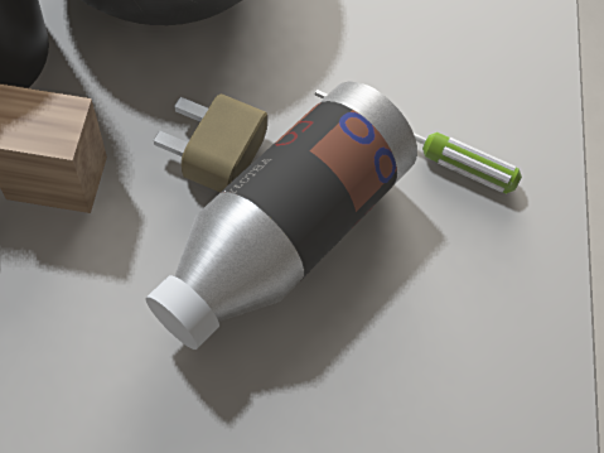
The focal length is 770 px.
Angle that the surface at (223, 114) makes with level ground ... 0°
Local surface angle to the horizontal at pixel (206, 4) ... 75°
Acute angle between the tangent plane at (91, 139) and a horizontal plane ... 90°
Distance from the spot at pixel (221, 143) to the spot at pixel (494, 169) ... 5 inches
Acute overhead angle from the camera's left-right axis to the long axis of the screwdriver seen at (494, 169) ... 27°
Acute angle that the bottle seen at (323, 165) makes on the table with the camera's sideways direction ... 49°
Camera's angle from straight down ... 28°
